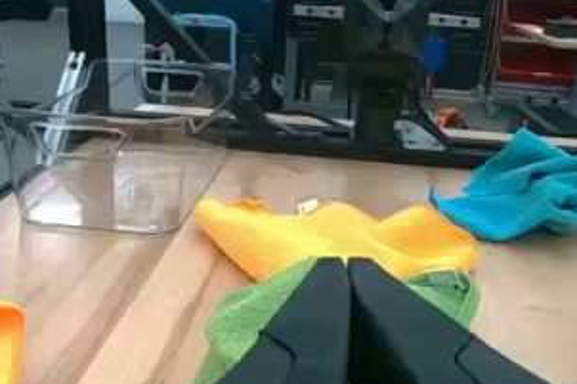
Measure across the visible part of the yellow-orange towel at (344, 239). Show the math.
Actual size ≈ 21.2 cm
Edges: (213, 239), (474, 239)
Apparent size = 474 − 213 = 261 px
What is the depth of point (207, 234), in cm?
54.2
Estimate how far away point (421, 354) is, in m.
0.070
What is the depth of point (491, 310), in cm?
44.9
